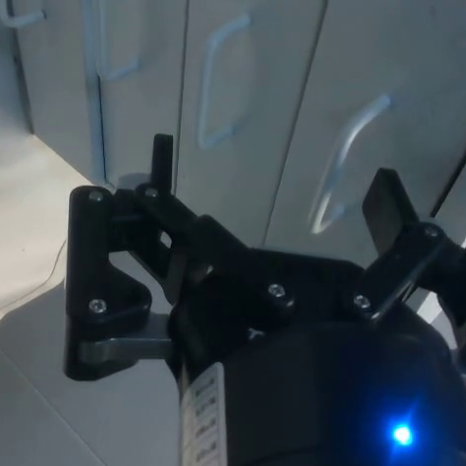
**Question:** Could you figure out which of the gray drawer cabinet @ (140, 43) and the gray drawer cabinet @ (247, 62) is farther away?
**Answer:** the gray drawer cabinet @ (140, 43)

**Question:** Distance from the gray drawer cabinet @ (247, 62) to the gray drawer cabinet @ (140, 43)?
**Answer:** about 3.3 inches

